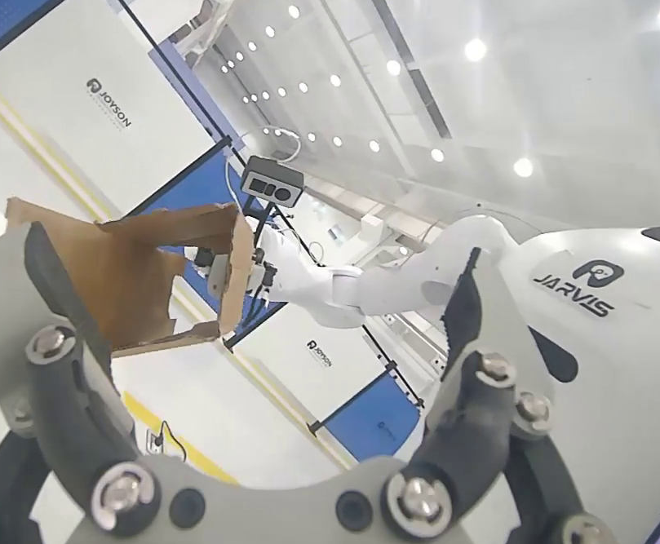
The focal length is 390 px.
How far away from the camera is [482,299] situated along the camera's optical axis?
0.341 feet

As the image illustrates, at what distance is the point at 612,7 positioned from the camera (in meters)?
3.640

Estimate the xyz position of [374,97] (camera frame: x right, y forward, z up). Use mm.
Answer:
(793, 6677, 3023)

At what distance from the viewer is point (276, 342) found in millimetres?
3698

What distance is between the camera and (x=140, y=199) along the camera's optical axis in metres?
2.850

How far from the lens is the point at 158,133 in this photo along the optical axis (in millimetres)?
2687

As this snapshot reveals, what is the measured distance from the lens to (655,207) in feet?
15.919

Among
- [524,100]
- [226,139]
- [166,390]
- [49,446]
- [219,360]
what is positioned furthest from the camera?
[524,100]

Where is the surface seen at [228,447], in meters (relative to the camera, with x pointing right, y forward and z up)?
(-0.583, 2.258, -1.005)

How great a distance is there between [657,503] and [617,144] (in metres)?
5.503

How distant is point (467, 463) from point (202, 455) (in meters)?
2.164

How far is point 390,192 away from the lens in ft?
25.156

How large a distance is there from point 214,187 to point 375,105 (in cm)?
475.0

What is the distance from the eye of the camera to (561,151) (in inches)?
202.56

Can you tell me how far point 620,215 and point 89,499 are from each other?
252.26 inches

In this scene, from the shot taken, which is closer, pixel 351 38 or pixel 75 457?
pixel 75 457

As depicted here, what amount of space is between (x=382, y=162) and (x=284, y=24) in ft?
10.341

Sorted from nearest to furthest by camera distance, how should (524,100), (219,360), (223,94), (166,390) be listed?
(166,390) < (219,360) < (524,100) < (223,94)

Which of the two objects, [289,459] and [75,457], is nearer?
[75,457]

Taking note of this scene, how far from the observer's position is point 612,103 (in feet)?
14.150

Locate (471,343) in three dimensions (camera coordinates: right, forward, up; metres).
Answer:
(0.031, 0.094, -0.016)

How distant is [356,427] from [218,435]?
2303 millimetres

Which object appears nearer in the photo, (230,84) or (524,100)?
(524,100)
